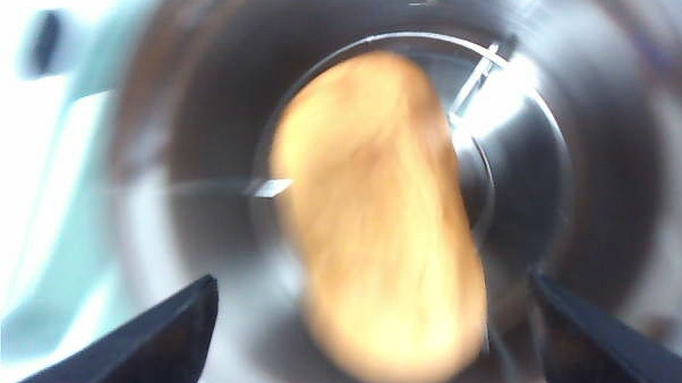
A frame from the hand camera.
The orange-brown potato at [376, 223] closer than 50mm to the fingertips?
yep

